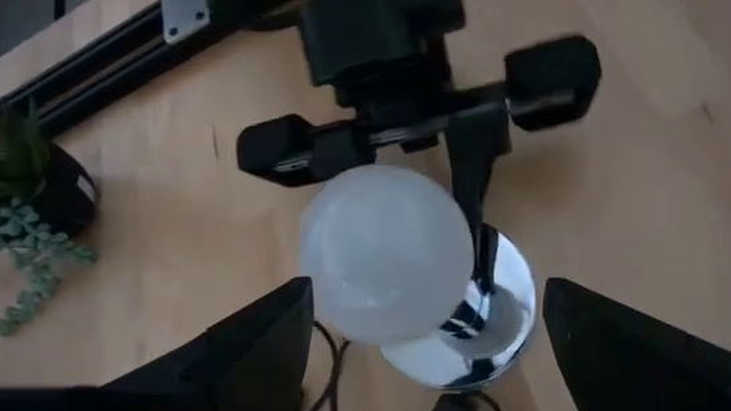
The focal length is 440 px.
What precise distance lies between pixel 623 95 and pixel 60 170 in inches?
16.47

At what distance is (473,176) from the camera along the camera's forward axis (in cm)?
19.7

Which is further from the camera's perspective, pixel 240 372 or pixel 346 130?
pixel 346 130

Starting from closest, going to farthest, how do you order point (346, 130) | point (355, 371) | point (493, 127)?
point (493, 127) → point (346, 130) → point (355, 371)

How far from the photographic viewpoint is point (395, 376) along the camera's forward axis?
252 mm

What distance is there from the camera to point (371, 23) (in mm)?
163

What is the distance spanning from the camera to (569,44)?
0.615 feet

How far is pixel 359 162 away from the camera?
22.1 cm

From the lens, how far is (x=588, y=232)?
23.4 cm

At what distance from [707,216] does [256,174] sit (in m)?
0.241

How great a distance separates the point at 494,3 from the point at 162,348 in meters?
0.350

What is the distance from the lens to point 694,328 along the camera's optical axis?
199 millimetres

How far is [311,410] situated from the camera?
0.265 m

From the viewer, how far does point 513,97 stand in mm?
196

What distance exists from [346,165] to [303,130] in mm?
34

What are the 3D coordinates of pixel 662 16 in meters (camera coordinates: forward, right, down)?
(0.259, 0.183, -0.116)

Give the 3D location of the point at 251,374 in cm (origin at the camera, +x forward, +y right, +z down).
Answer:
(7.0, -1.8, 2.7)

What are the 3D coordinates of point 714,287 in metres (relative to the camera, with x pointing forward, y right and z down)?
(0.202, 0.172, 0.040)

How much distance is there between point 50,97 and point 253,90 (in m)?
0.245

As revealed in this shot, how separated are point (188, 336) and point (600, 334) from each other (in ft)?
0.997

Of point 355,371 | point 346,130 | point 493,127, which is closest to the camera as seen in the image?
point 493,127

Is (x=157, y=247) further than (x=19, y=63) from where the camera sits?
No

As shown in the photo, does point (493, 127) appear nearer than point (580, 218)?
Yes
